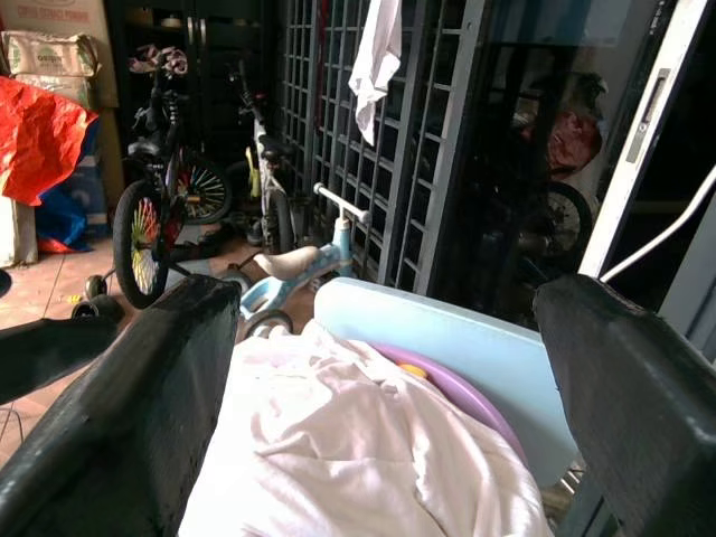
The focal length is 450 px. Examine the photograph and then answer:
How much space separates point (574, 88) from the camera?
3.291 feet

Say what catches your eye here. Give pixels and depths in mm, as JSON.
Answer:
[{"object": "clothes", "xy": [337, 448], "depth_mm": 339}]

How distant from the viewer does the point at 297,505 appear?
29.3cm

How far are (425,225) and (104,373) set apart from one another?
4.081 ft

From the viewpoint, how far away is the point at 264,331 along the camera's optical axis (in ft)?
4.250

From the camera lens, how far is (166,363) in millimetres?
65

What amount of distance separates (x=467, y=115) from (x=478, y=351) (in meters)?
0.748

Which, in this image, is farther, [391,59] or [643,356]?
[391,59]

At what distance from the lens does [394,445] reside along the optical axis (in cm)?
35.8

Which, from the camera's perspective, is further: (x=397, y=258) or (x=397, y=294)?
(x=397, y=258)

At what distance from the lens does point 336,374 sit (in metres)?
0.427

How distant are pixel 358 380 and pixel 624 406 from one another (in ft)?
1.161

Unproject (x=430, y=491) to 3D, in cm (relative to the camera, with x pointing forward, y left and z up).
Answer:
(33.3, -5.1, -16.5)

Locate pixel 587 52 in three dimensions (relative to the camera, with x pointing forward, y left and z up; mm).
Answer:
(965, -481, 453)

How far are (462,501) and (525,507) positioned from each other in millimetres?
51

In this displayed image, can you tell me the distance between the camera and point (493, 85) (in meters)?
1.122

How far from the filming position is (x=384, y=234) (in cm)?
142.9

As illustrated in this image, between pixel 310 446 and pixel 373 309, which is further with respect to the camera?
pixel 373 309
